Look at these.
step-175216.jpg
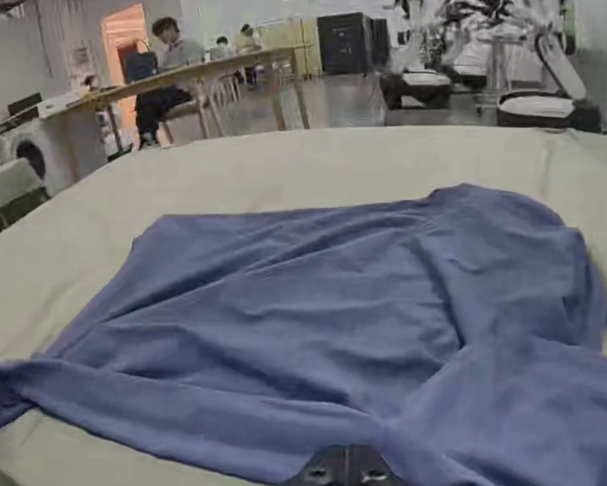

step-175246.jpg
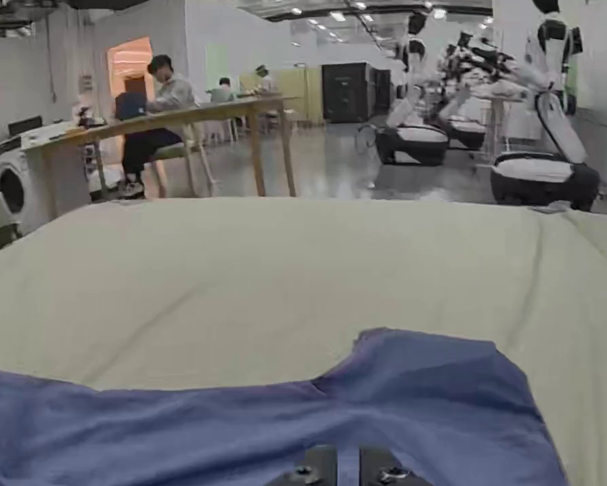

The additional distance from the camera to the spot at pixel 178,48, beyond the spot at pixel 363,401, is 235.1 inches.
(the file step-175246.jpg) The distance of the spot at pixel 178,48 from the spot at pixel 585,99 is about 250.3 inches.
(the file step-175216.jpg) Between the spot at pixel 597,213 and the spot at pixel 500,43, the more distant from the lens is the spot at pixel 500,43.
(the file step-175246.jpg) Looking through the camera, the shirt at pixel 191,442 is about 11.6 inches away.
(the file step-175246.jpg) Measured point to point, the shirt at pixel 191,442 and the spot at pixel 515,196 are 90.8 inches apart.
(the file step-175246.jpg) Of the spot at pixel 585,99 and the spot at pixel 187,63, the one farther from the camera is the spot at pixel 187,63.
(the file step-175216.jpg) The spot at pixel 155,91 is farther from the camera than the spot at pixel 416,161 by 85.2 inches.
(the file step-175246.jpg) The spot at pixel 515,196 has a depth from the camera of 82.2 inches.
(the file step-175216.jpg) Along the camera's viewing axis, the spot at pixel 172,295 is 17.3 inches out.
